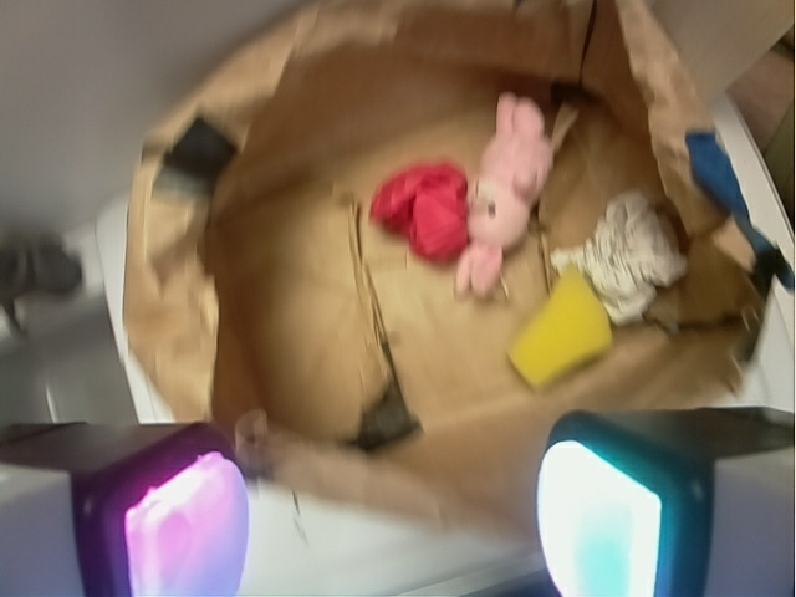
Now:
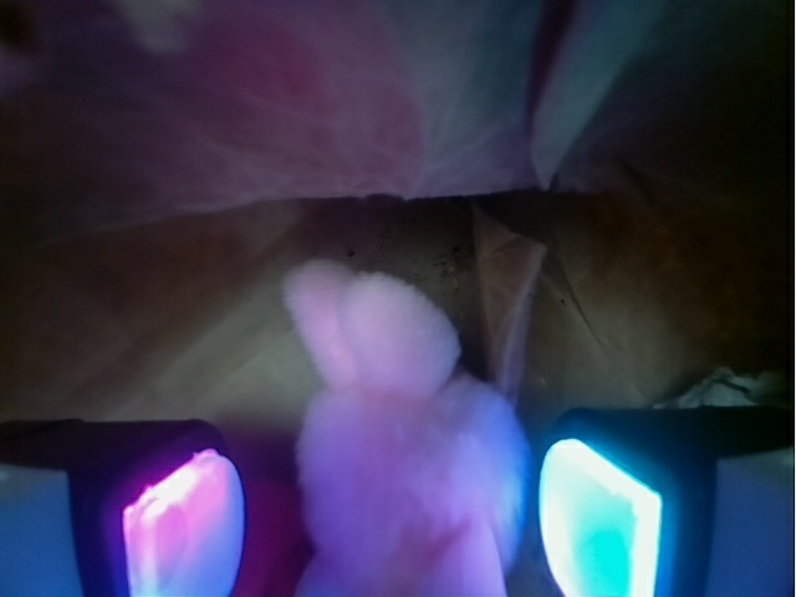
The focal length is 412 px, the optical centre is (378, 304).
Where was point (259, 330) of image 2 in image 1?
[465, 130]
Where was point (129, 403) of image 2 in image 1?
[409, 140]
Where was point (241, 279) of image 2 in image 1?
[465, 109]
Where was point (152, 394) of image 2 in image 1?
[418, 140]
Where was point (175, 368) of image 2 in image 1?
[430, 134]
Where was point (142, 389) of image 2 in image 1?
[414, 137]
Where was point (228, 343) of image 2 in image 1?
[451, 132]
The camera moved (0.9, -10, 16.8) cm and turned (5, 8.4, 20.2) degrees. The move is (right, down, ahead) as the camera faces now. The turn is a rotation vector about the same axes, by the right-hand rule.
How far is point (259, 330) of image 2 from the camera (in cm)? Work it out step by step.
Match in image 1: (465, 130)
Lens distortion: small
With the camera's turn undone = (465, 130) rotated by (-5, -8.4, -20.2) degrees = (347, 164)
Disparity in y = 164 - 330 = -166 px
Pixels from centre = 164 - 304 = -140 px
Depth = (focal length × move down - pixels from centre × move ahead) / disparity = (412 × (-10) - (-140) × 16.8) / (-166) = (-4120 - (-2352)) / (-166) = -1768 / (-166) = 10.7 cm
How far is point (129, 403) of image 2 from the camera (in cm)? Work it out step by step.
Match in image 1: (409, 140)
Lens distortion: small
With the camera's turn undone = (409, 140) rotated by (-5, -8.4, -20.2) degrees = (298, 188)
Disparity in y = 188 - 403 = -215 px
Pixels from centre = 188 - 304 = -116 px
Depth = (focal length × move down - pixels from centre × move ahead) / disparity = (412 × (-10) - (-116) × 16.8) / (-215) = (-4120 - (-1948.8)) / (-215) = -2171.2 / (-215) = 10.1 cm
